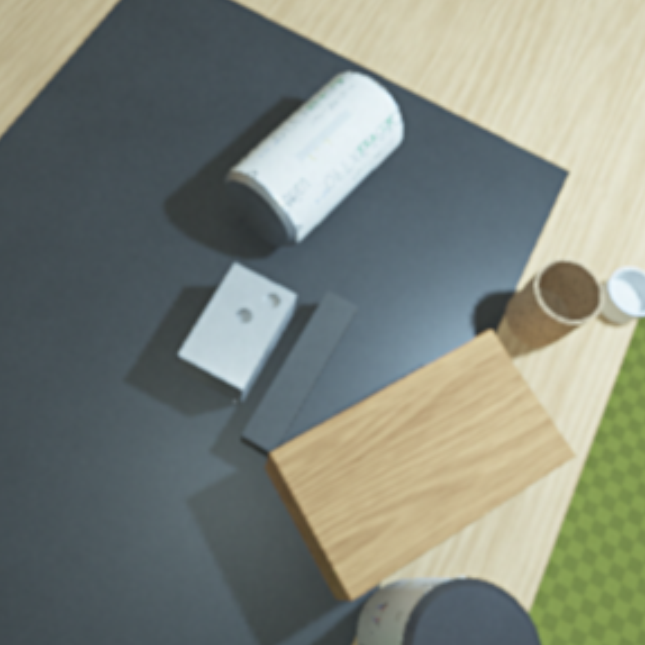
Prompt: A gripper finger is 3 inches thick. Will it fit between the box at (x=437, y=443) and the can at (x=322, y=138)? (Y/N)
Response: Y.

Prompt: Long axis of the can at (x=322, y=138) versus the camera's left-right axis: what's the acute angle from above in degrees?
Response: 49°.

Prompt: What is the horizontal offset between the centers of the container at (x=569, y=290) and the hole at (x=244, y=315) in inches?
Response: 8 inches.

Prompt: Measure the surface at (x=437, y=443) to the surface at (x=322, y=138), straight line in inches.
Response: 8 inches.

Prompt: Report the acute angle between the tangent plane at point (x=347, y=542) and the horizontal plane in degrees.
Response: 0°.

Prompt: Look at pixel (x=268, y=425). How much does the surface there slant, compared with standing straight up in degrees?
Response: 90°.

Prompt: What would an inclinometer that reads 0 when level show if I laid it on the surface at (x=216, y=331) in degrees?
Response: 0°.

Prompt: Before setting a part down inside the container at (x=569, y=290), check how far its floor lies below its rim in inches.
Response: 2 inches.

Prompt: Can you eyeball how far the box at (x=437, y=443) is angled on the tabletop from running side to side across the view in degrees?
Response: 31°.

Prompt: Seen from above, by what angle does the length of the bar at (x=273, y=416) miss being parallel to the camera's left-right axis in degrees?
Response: 61°.

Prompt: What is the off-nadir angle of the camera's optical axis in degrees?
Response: 21°.

